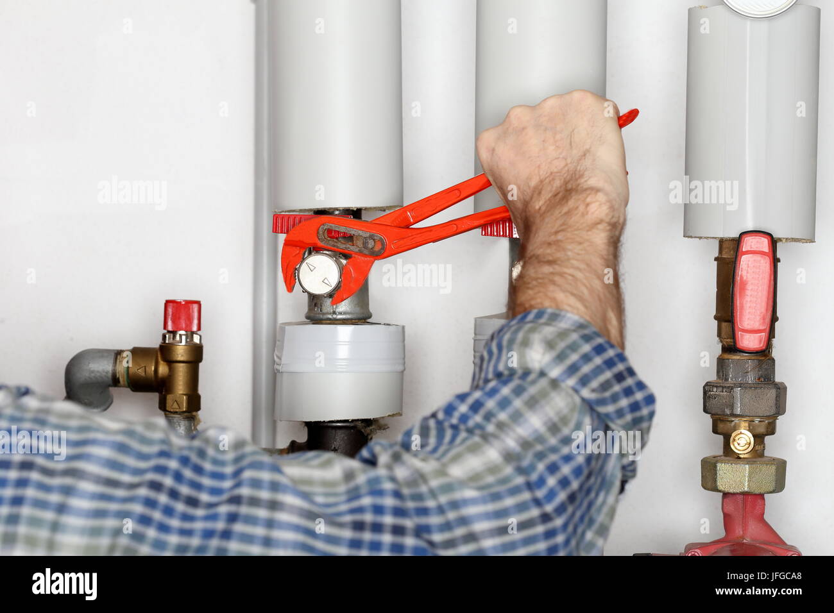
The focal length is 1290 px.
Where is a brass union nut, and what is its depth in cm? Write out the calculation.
Pixel: (743, 474)
Opposite edges: (700, 474), (784, 476)
Size in the image = sqrt((784 - 700)^2 + (476 - 474)^2) = 84 px
True size ≈ 6.1 cm
Distance from the camera = focal length * true size / size in the image = 1290 * 6.1 / 84 = 93.7 cm
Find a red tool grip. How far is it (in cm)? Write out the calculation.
Pixel: (753, 291)
Opposite edges: (750, 352), (756, 231)
Size in the image = sqrt((756 - 750)^2 + (352 - 231)^2) = 121 px
True size ≈ 8.8 cm
Distance from the camera = focal length * true size / size in the image = 1290 * 8.8 / 121 = 93.8 cm
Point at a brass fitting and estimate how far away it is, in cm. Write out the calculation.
Pixel: (165, 371)
Opposite edges: (117, 361), (199, 379)
Size in the image = sqrt((199 - 117)^2 + (379 - 361)^2) = 84 px
True size ≈ 6.6 cm
Distance from the camera = focal length * true size / size in the image = 1290 * 6.6 / 84 = 101.4 cm
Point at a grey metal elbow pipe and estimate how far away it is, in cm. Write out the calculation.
Pixel: (92, 377)
Opposite edges: (83, 405), (100, 349)
Size in the image = sqrt((100 - 83)^2 + (405 - 349)^2) = 59 px
True size ≈ 4.7 cm
Distance from the camera = focal length * true size / size in the image = 1290 * 4.7 / 59 = 102.8 cm
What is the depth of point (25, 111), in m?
1.101
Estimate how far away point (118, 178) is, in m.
1.096
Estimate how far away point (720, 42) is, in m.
0.942
